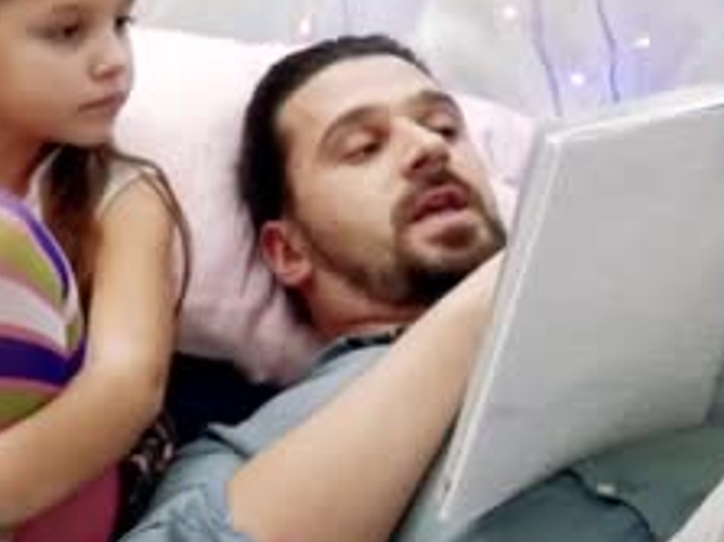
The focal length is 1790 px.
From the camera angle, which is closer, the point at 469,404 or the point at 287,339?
the point at 469,404

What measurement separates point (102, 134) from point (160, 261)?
0.30 feet

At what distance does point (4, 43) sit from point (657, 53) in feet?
2.05

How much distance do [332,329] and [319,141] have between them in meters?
0.13

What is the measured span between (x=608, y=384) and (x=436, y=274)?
25 centimetres

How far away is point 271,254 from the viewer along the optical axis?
127 centimetres

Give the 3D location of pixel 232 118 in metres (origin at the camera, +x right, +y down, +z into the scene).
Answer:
(-0.10, -0.11, 1.35)

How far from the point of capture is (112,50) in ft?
3.80

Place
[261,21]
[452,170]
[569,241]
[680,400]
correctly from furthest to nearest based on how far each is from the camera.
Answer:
1. [261,21]
2. [452,170]
3. [680,400]
4. [569,241]

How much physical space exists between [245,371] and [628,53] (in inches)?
18.6

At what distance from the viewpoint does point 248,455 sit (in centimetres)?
106

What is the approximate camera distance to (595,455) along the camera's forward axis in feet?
3.19

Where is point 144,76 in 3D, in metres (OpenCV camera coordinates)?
(-0.17, -0.15, 1.36)

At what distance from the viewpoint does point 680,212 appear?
0.90 m

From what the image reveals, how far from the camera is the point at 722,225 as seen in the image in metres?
0.94

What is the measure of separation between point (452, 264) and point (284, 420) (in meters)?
0.17

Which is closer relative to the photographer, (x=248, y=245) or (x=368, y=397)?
(x=368, y=397)

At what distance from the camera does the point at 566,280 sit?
0.85m

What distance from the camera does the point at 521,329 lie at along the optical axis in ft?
2.76

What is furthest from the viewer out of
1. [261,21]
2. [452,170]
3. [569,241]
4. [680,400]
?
[261,21]

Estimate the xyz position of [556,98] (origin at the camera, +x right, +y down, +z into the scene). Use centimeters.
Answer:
(17, -15, 155)

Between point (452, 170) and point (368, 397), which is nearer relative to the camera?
point (368, 397)

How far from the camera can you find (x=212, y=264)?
4.23 feet
